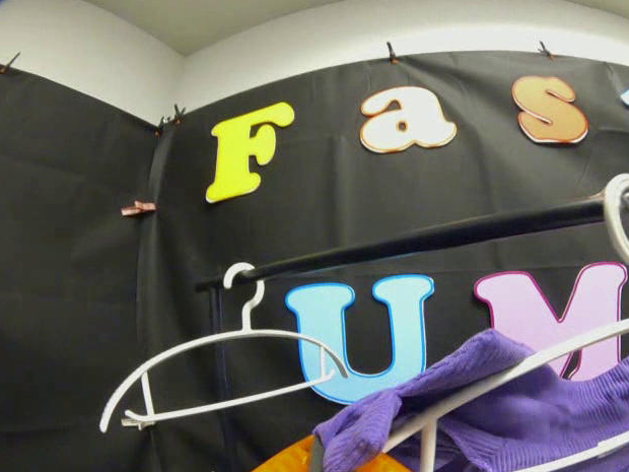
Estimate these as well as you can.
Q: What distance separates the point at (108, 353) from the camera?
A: 72.0 centimetres
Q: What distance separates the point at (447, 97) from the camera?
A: 75.0 centimetres
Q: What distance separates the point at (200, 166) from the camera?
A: 95.2 centimetres
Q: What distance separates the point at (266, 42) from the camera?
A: 126.8 centimetres
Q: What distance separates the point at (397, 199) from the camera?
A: 71.6 centimetres
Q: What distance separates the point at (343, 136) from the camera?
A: 81.2 centimetres
